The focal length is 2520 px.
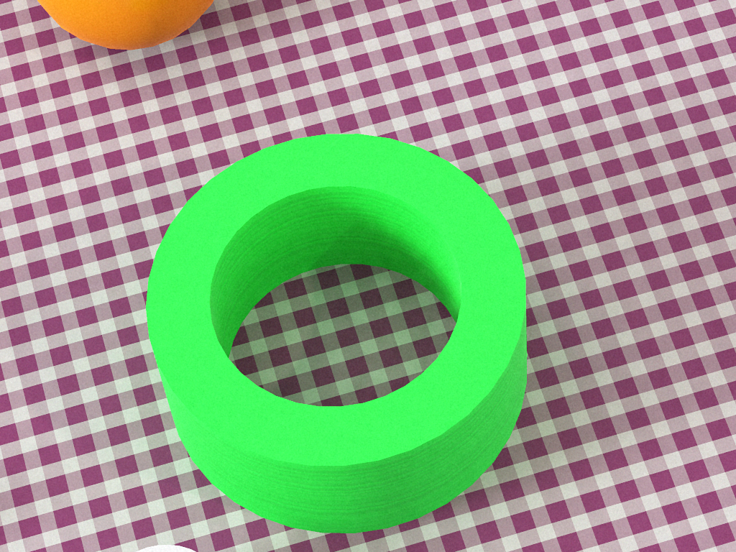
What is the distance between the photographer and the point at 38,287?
82.0 centimetres

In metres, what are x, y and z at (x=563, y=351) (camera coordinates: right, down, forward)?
(0.062, 0.024, 0.797)

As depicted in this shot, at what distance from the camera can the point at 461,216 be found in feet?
2.518

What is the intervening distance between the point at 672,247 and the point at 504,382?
0.097 m

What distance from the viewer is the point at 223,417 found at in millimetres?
739

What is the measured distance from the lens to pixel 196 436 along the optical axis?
2.479 feet

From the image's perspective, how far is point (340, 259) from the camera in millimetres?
815

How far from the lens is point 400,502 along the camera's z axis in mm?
757

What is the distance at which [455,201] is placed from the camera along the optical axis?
2.527 feet

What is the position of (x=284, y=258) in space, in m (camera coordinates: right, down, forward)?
(-0.026, -0.006, 0.804)

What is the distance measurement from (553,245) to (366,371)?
7.5cm

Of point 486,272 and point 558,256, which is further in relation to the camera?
point 558,256

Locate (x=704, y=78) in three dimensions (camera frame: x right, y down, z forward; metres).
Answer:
(0.113, -0.066, 0.844)

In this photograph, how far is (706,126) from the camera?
0.835 m

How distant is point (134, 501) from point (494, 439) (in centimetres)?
11.3

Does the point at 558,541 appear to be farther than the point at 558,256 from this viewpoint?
No

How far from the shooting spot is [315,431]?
73.5cm

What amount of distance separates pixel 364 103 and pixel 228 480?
0.152 m

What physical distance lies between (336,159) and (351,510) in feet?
0.359

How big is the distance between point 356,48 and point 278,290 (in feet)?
0.318
